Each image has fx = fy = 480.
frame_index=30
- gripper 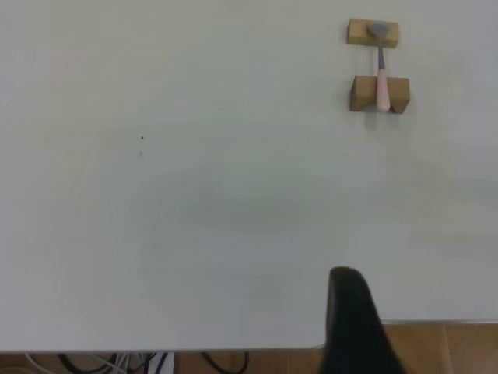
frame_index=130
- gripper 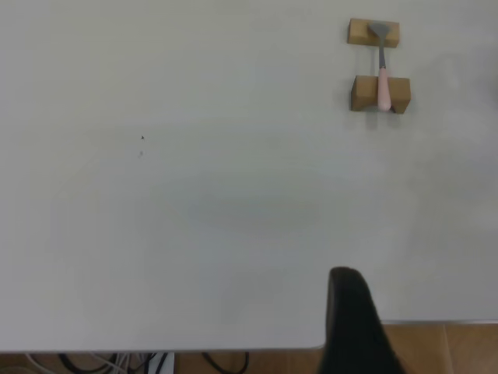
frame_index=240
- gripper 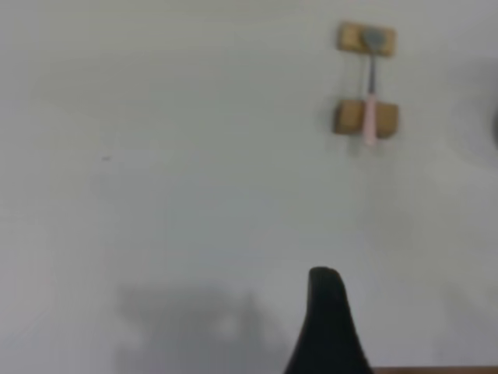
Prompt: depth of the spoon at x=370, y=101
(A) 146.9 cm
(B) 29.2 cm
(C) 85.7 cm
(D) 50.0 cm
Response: D

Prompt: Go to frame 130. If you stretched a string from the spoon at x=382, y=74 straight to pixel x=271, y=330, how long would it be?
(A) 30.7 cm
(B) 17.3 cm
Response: A

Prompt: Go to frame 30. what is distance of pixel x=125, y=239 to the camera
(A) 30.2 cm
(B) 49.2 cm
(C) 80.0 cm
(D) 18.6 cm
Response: B

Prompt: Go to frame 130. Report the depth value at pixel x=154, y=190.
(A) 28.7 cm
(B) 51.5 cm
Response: B

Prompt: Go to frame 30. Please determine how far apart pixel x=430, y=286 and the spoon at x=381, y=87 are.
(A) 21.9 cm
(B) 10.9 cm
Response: A

